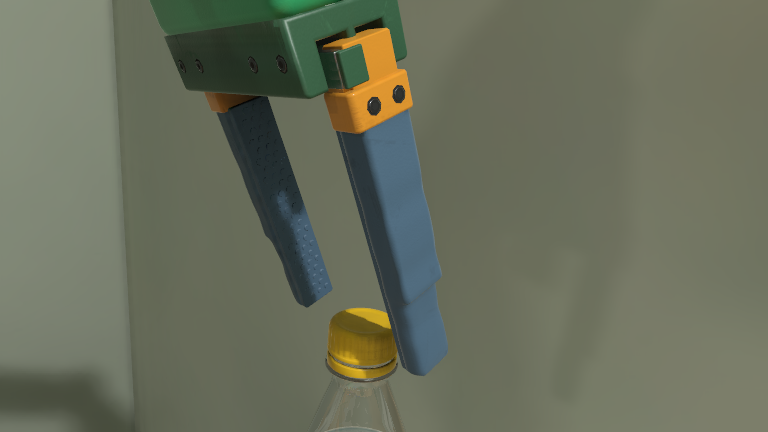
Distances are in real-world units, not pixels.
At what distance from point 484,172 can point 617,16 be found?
0.328ft

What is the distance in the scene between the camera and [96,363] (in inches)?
51.53

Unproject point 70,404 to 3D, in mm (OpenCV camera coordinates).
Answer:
(-844, 508, 1292)

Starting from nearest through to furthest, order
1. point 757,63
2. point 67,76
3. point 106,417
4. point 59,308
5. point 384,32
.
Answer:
point 384,32, point 757,63, point 67,76, point 59,308, point 106,417

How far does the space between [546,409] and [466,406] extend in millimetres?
61

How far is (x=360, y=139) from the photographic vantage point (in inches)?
5.16

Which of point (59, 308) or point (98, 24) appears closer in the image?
point (98, 24)

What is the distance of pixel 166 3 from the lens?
15.3 centimetres

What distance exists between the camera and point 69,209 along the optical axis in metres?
1.191

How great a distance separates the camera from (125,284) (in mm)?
1309

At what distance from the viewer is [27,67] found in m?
1.082

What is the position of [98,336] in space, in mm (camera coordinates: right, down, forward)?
(-771, 326, 1297)

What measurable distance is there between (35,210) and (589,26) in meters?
1.318

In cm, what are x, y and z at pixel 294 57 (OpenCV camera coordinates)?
(-2.2, -3.9, 11.7)

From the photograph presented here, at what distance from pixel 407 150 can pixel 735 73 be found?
13.0cm

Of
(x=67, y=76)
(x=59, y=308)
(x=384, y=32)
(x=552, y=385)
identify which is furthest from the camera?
(x=59, y=308)

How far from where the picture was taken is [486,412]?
11.28 inches

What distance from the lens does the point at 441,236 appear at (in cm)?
30.5

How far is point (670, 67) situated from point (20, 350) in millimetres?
1484

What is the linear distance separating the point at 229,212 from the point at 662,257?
1.711 feet

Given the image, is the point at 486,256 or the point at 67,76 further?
the point at 67,76

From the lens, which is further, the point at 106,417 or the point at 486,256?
the point at 106,417

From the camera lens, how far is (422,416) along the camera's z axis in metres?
0.335
